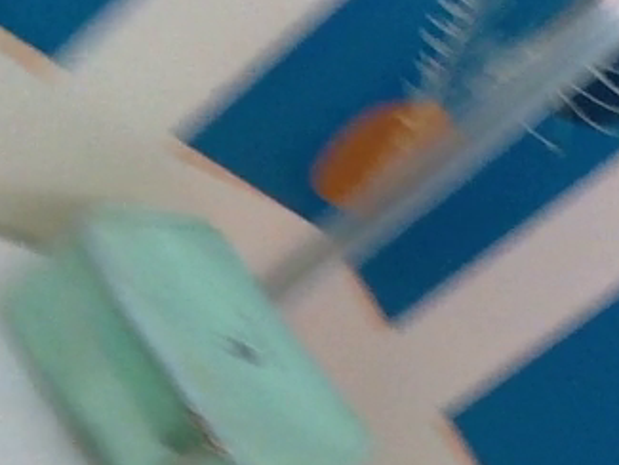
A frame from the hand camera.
### In three-dimensional space, how far apart are the surface at x=610, y=393 and the surface at x=608, y=35?
Options: 0.264 m | 0.376 m | 0.186 m
0.376 m

### Is the surface at x=67, y=357 more distant from the camera than 0.4 m?
Options: Yes | No
Yes

### Distance of the surface at x=608, y=35 from the lens?
Options: 0.319 m | 0.782 m | 0.499 m
0.782 m

### How much distance lies between the surface at x=292, y=183 and the surface at x=103, y=88, point to point?
Options: 0.737 m | 0.431 m | 0.147 m | 0.252 m
0.252 m

### Need the farther of the surface at x=450, y=246 and the surface at x=610, y=393 from the camera.
Options: the surface at x=450, y=246 | the surface at x=610, y=393
the surface at x=450, y=246

